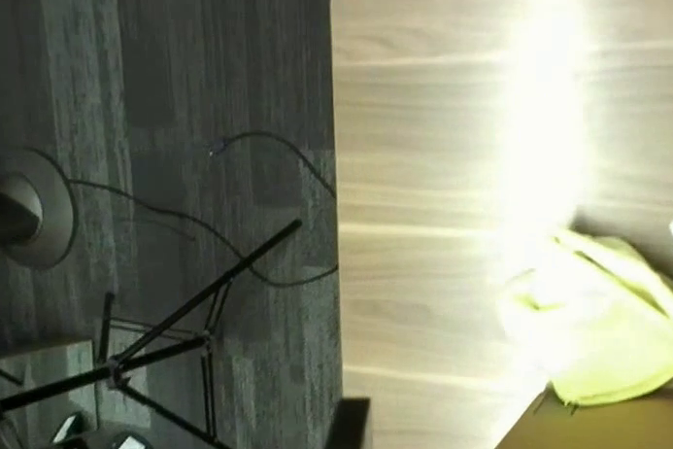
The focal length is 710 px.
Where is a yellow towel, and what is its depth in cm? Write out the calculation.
Position in the image: (597, 316)
Edge pixels: (542, 260), (660, 386)
Size in the image = sqrt((660 - 542)**2 + (386 - 260)**2) = 173 px
True size ~ 16.4 cm
Distance from the camera = focal length * true size / size in the image = 710 * 16.4 / 173 = 67.3 cm
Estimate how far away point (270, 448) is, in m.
1.844
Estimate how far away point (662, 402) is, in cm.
65.6
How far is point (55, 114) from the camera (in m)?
1.895
